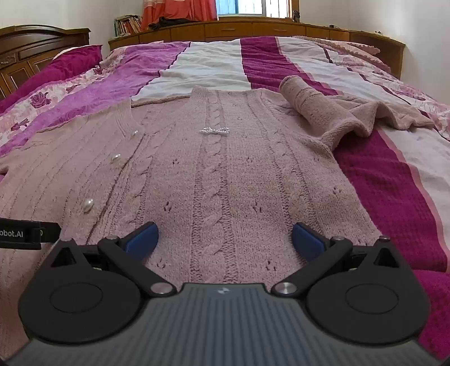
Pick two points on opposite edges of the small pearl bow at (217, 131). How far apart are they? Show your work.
Real size ~ 3.7 cm
Edges: (199, 131), (229, 131)
Apparent size = 229 - 199 = 30 px
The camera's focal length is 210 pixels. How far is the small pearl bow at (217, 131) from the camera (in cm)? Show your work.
Distance from the camera = focal length * real size / apparent size = 210 * 3.7 / 30 = 25.9 cm
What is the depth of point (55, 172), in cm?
20.4
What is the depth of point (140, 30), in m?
1.971
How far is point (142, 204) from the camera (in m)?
0.155
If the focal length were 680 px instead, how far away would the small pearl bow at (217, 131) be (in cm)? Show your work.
Distance from the camera = focal length * real size / apparent size = 680 * 3.7 / 30 = 83.9 cm
